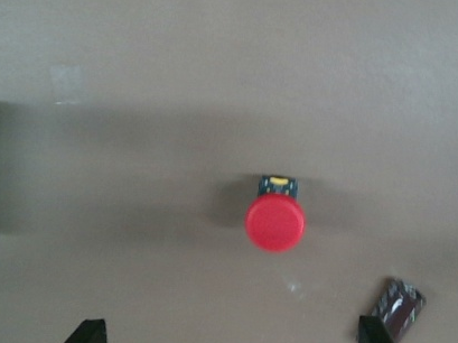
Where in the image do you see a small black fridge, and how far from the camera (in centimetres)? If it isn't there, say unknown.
unknown
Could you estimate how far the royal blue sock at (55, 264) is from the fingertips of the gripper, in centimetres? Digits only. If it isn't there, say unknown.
unknown
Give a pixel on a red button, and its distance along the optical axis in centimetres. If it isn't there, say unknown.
(273, 222), 27.5 cm
